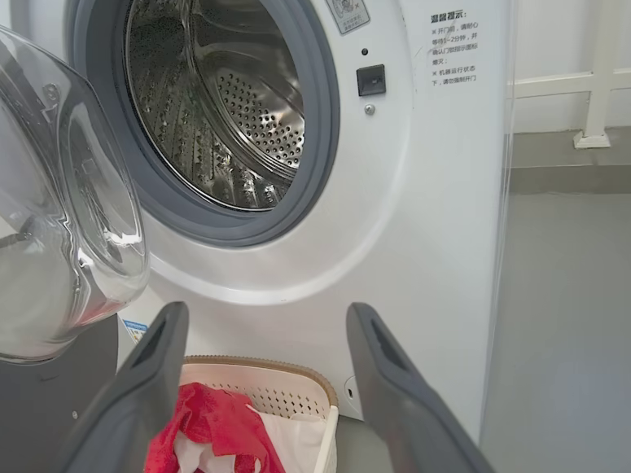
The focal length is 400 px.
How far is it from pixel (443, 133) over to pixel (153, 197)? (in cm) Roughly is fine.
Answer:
34 centimeters
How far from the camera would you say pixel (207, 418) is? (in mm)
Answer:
Estimated at 397 millimeters.
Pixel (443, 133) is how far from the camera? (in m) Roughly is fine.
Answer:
Its depth is about 0.31 meters.
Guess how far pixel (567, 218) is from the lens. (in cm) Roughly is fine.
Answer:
88 centimeters.
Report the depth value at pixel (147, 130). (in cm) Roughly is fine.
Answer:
The camera is 51 centimeters from pixel (147, 130).
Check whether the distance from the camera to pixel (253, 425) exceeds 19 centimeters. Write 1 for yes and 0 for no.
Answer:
1
